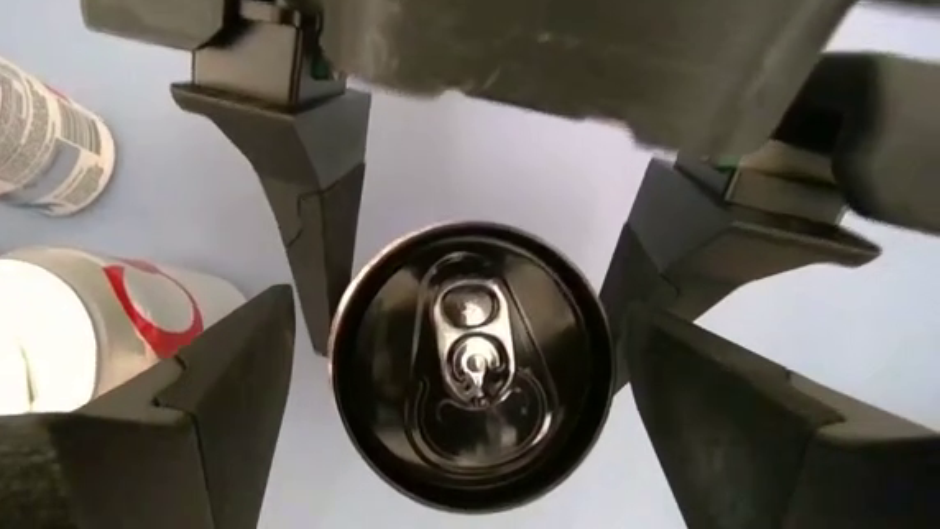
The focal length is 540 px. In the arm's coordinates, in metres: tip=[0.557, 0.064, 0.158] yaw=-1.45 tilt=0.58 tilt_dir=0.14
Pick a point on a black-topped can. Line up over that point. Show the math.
Black-topped can: pixel (470, 355)
Going straight down, the gripper lands at: (464, 335)
Offset right in the picture ≈ 0.001 m
Offset up in the picture ≈ -0.005 m
Picture right, in the arm's axes = (cos(yaw), sin(yaw)) = (cos(-1.45), sin(-1.45)) = (0.121, -0.993)
Picture up, in the arm's axes = (-sin(yaw), cos(yaw)) = (0.993, 0.121)
Move = offset right * picture right + offset up * picture up = 0.001 * (0.121, -0.993) + (-0.005) * (0.993, 0.121) = (-0.005, -0.002) m
New position = tip + move = (0.557, 0.064) + (-0.005, -0.002) = (0.552, 0.062) m
Length of the move = sqrt((-0.005)^2 + (-0.002)^2) = 0.005 m
Already lined up (within 0.02 m)? 0.005 < 0.02, so yes
